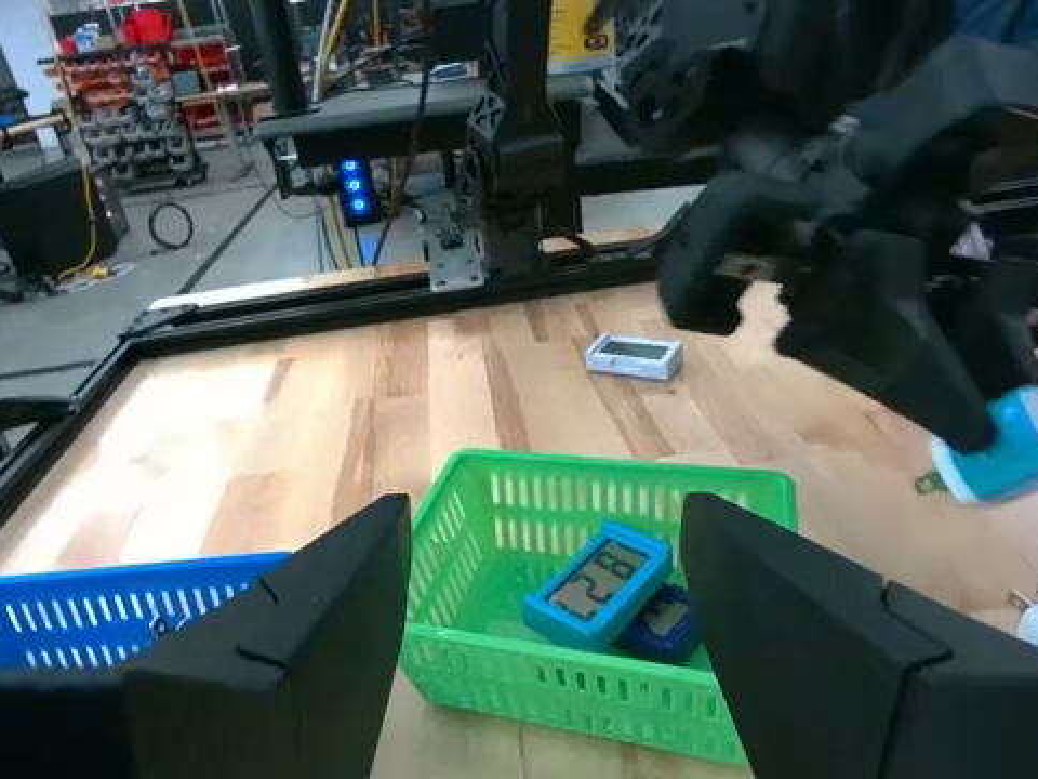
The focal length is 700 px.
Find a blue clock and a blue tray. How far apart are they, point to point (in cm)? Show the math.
Blue clock: pixel (591, 602), depth ≈ 27.6 cm
Blue tray: pixel (52, 619), depth ≈ 29.4 cm
Offset in the image plane ≈ 22.5 cm
Depth offset = 29.4 − 27.6 = 1.8 cm
Distance = √(offset in the image plane² + depth offset²) = √(22.5² + 1.8²) = 22.6 cm
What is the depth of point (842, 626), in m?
0.067
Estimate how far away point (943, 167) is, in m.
0.261
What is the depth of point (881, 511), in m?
0.342
